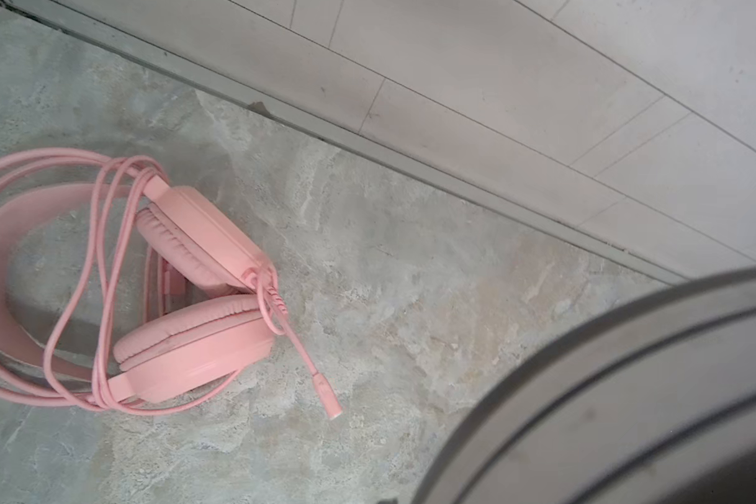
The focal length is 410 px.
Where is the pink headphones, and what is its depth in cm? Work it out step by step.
Location: (193, 345)
Endpoints: (123, 410), (142, 156)
Apparent span = sqrt((142 - 123)^2 + (410 - 156)^2) = 255 px
True span ≈ 17.6 cm
Depth = focal length * true span / apparent span = 410 * 17.6 / 255 = 28.3 cm
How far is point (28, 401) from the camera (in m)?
0.277
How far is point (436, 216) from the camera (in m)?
0.487
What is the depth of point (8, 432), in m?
0.295
